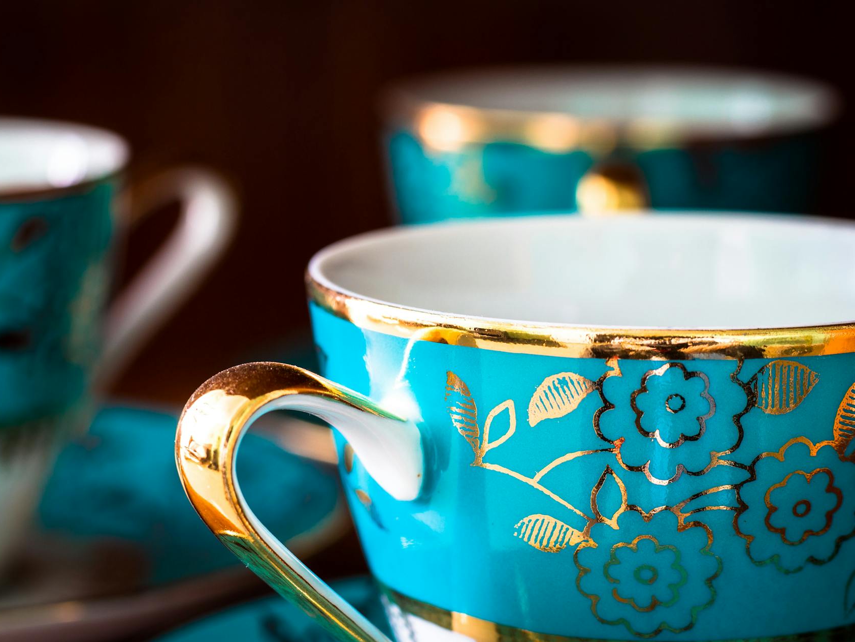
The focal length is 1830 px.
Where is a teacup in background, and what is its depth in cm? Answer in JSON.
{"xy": [603, 141], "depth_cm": 31.2}
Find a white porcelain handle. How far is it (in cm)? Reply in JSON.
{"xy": [168, 262], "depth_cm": 34.7}
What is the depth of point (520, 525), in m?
0.22
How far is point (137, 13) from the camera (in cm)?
41.7
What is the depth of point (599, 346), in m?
0.21
